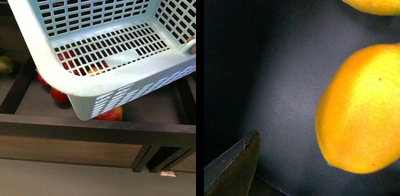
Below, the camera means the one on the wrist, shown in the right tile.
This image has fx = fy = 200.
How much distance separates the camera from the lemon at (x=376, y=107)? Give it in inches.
About 3.7in.
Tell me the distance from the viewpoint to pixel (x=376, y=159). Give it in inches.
About 4.1in.
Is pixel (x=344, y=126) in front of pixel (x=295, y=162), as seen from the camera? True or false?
True.
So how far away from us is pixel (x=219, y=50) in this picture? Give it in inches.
About 7.4in.
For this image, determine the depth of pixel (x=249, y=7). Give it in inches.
About 6.6in.
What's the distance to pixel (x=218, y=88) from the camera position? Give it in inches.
About 7.9in.
